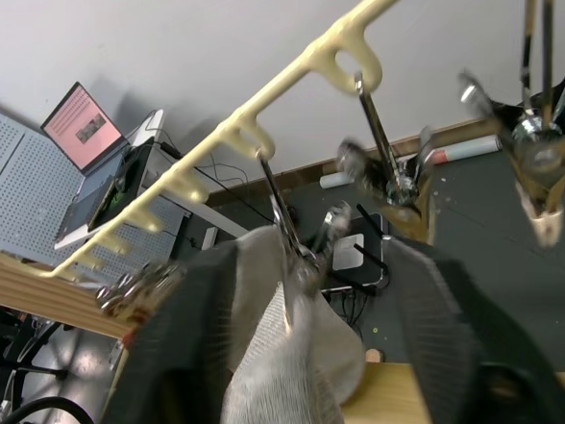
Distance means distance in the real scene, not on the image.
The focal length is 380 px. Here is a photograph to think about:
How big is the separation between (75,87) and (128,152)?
0.230 metres

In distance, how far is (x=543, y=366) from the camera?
0.203 feet

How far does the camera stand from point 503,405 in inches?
2.43

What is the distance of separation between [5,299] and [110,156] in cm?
90.0

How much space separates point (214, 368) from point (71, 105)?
4.076 feet

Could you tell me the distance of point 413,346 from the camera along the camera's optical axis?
84mm

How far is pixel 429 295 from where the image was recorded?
0.259 feet

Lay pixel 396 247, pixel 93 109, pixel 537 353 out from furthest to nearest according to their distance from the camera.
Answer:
1. pixel 93 109
2. pixel 396 247
3. pixel 537 353

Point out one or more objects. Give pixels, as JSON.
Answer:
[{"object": "grey sock", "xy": [285, 375]}]

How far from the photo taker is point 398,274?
0.320 ft

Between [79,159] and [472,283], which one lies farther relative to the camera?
[79,159]

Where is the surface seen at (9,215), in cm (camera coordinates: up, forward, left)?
(-1.4, 135.9, 101.9)

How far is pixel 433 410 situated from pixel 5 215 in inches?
65.29

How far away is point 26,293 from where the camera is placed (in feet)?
1.457

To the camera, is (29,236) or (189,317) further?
(29,236)

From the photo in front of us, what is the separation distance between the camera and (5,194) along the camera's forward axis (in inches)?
53.80

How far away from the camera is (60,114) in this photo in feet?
3.687

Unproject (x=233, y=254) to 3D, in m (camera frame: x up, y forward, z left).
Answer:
(-0.011, 0.097, 0.013)
